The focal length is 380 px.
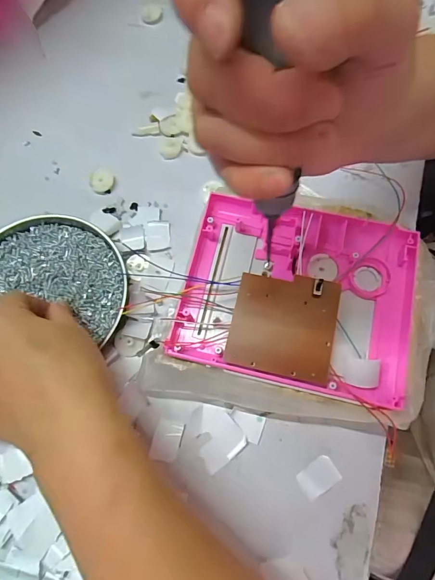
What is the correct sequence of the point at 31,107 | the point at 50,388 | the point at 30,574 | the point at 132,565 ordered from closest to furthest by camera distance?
the point at 132,565 → the point at 50,388 → the point at 30,574 → the point at 31,107

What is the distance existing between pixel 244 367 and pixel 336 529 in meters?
0.13

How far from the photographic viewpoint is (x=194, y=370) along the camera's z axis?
10.40 inches

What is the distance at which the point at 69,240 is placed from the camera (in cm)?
31.6

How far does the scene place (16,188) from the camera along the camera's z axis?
14.14 inches

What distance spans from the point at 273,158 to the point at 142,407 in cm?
22.2

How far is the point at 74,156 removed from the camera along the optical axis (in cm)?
36.9

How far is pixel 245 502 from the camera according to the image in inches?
10.57

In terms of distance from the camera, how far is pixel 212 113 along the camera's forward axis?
13.5 cm

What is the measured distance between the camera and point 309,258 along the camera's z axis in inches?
11.49

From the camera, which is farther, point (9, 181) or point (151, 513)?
point (9, 181)

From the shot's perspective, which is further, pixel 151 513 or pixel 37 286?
pixel 37 286

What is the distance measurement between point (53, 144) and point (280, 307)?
28.5 centimetres

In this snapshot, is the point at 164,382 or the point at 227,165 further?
the point at 164,382

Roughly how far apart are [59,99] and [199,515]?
0.41 metres

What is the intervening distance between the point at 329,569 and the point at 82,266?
0.28m

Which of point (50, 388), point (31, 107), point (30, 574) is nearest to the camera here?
point (50, 388)

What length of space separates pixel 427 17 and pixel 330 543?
50.1 centimetres

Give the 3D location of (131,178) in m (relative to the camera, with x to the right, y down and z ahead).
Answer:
(-0.082, -0.107, 0.358)

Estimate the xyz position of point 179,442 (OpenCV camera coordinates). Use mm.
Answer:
(-29, 115, 283)

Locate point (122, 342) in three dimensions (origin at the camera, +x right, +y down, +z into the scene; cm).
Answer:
(-7.6, 4.2, 30.2)

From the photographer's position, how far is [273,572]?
25.2 cm

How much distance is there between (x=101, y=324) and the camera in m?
0.30
